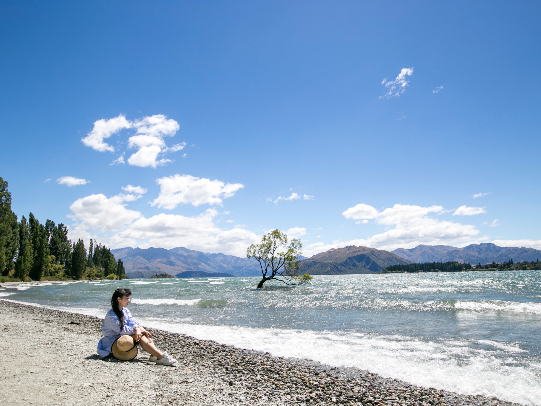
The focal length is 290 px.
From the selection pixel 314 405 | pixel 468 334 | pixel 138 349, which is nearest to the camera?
pixel 314 405

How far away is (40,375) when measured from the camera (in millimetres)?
6297

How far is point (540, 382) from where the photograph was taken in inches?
339

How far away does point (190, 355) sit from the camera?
31.9 ft

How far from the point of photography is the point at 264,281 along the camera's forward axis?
51.1 meters

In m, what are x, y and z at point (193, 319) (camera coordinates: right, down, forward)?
(-5.28, 8.06, 19.64)

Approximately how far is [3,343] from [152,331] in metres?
5.79

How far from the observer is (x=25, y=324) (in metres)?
14.1

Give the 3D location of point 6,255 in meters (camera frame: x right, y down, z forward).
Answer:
(-61.21, 12.21, 65.68)

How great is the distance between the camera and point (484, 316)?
66.6ft

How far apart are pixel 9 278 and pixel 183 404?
8444 cm

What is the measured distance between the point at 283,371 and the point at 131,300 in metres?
31.2

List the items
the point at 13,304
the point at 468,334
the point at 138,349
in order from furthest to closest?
the point at 13,304 > the point at 468,334 > the point at 138,349

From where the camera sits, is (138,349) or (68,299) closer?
(138,349)

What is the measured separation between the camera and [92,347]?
9.41m

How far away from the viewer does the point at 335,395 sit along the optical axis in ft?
22.2

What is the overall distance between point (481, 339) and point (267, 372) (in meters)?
11.4

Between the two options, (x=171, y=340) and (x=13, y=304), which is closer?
(x=171, y=340)

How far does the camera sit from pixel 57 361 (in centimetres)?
752

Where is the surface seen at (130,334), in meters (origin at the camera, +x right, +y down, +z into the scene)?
(-3.95, 3.73, 8.03)

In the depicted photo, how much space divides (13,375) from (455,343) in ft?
51.0

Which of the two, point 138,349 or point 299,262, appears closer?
point 138,349

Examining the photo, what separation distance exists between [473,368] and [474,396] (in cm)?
256
